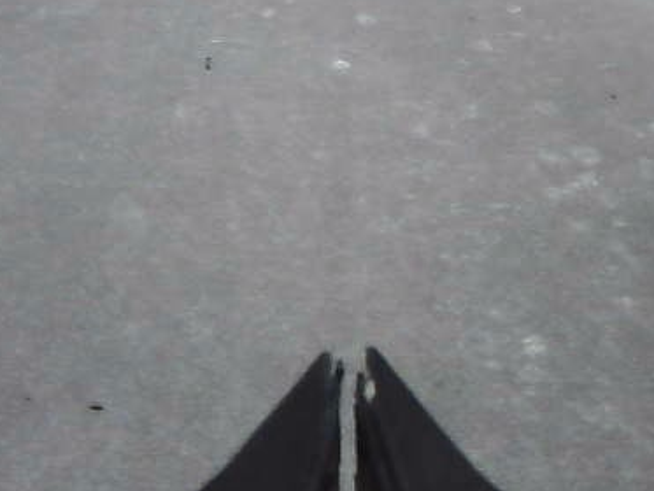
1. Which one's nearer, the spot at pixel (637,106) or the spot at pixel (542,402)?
The spot at pixel (542,402) is in front.
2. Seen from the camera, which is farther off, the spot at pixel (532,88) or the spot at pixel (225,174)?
The spot at pixel (532,88) is the more distant one.
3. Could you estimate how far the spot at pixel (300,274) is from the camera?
It's 0.315 m away.
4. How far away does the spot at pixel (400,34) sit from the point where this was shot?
0.511 m or so.
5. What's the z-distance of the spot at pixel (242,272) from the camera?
Estimated at 0.314 m.
